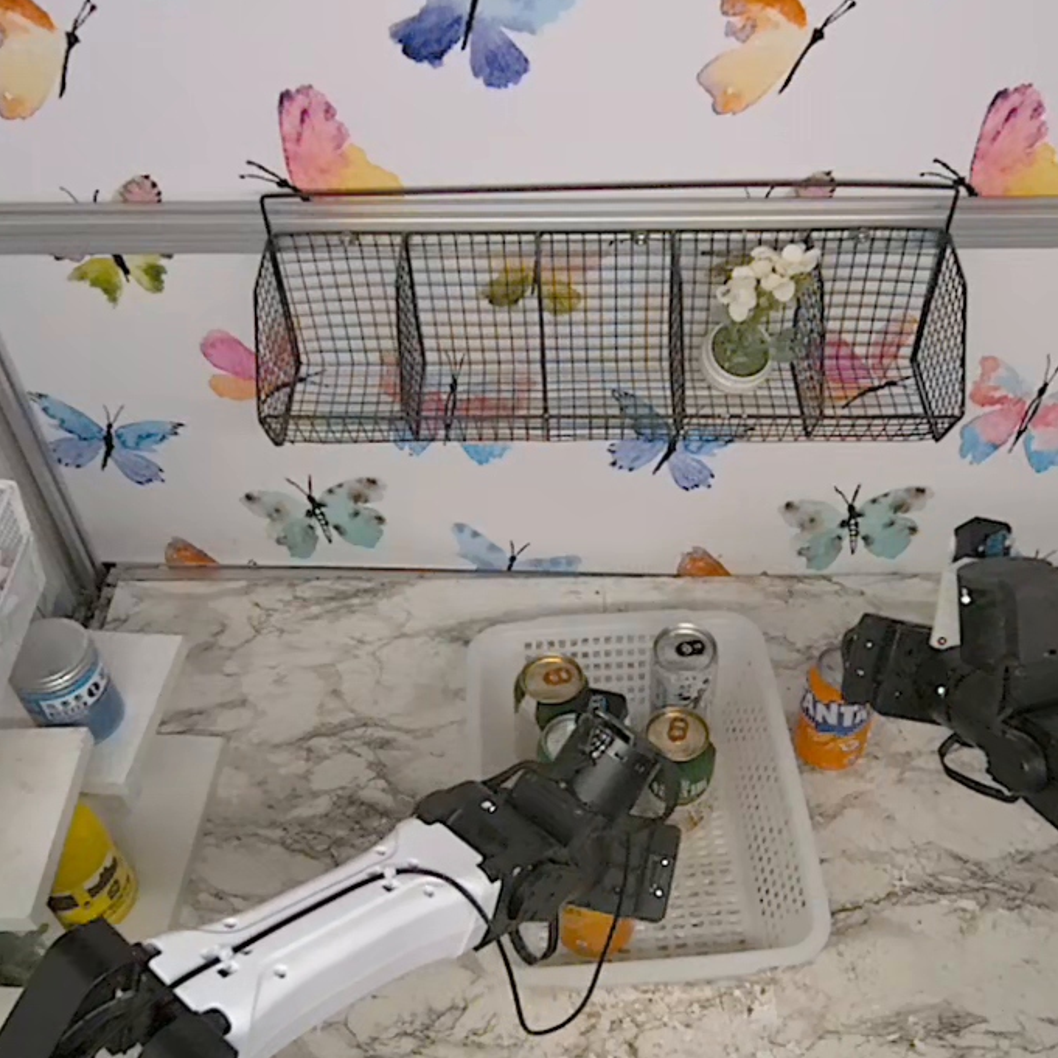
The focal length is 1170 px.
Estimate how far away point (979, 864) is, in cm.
101.6
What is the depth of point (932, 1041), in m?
0.914
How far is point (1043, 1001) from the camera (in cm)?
93.8
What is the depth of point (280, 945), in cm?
51.0
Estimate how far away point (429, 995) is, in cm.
93.8
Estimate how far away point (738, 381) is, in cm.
97.7
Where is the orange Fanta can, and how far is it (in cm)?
(831, 730), 102.3 cm
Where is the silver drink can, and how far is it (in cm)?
(684, 654), 97.5 cm
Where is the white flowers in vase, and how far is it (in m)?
(760, 291), 0.905 m
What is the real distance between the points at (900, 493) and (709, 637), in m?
0.326
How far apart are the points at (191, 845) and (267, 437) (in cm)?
35.6
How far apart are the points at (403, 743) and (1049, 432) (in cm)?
68.6
